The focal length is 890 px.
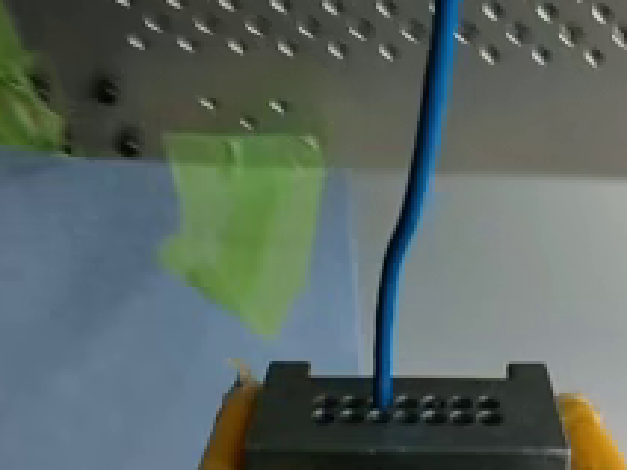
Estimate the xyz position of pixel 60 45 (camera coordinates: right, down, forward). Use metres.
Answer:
(-0.102, -0.076, 0.380)

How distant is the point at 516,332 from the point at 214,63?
437mm

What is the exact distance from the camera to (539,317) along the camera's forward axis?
72.4cm

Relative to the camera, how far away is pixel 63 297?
55.6cm

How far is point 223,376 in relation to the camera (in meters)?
0.601

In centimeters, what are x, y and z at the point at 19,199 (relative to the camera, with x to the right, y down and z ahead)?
(-16.2, -1.9, 51.6)

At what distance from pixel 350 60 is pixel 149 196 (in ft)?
0.609

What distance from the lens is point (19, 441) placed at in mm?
625

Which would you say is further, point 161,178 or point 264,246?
point 161,178

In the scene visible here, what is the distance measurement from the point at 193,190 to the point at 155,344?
6.98 inches

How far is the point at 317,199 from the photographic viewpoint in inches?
16.75

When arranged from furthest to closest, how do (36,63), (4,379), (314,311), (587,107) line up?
(4,379) → (314,311) → (36,63) → (587,107)

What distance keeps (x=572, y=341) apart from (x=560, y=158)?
0.383m

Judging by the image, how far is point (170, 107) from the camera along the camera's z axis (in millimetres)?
398

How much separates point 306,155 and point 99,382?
270 mm

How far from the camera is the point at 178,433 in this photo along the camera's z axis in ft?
2.049

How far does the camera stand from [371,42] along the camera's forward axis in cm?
35.5

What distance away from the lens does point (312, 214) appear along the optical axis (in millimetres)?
427

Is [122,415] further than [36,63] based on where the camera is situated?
Yes

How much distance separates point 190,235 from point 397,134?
4.57 inches

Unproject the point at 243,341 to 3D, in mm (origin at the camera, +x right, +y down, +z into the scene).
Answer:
(-45, 69, 576)

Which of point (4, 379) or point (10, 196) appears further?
point (4, 379)

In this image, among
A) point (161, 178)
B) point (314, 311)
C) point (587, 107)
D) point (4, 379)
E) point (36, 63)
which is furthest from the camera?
point (4, 379)
